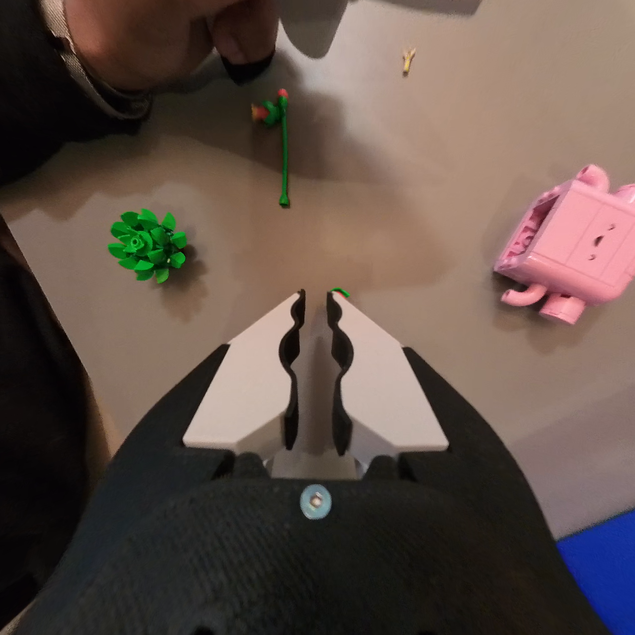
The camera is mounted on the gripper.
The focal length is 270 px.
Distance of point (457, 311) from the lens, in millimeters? 171
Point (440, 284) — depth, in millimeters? 172
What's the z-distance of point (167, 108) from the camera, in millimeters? 194
